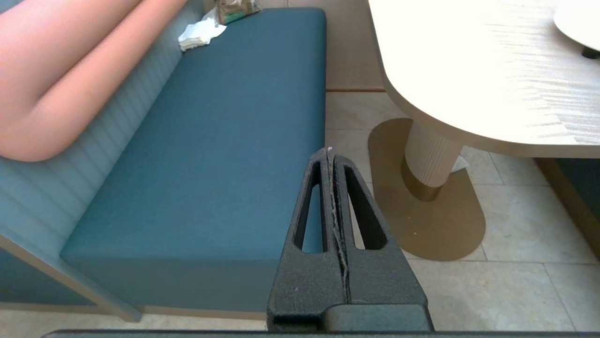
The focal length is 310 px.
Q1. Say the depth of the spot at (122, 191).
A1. 0.634 metres

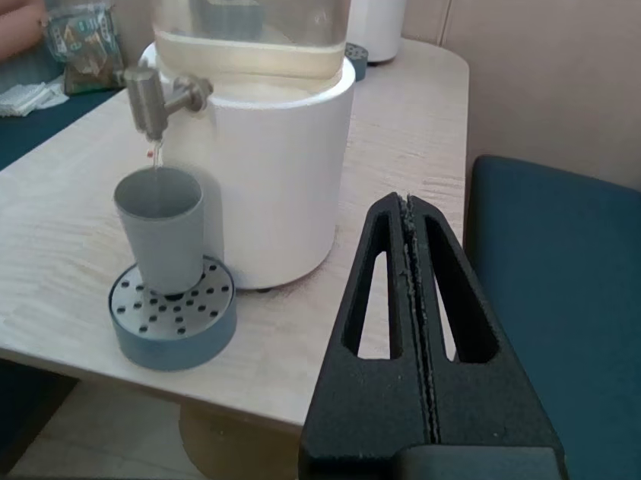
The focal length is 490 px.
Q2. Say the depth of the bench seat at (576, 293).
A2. 1.067 metres

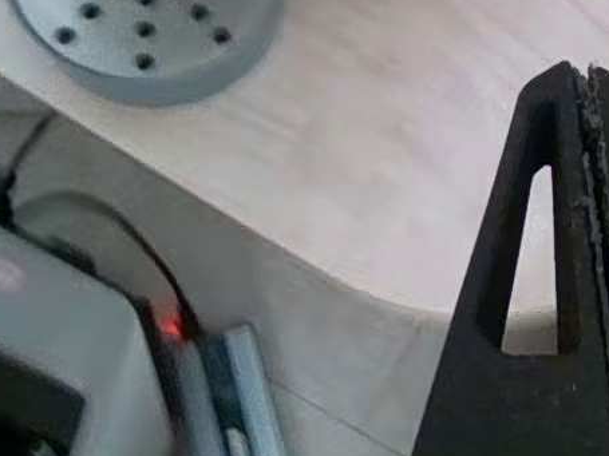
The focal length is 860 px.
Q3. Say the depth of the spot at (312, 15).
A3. 0.454 metres

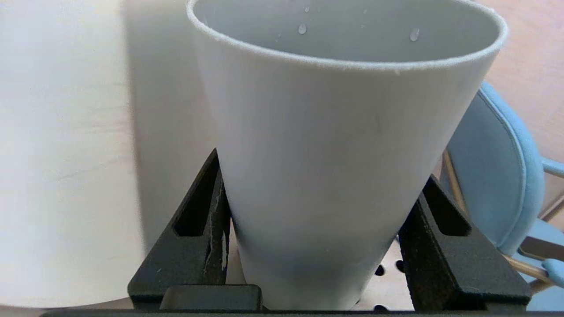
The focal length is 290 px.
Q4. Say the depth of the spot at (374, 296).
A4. 0.132 metres

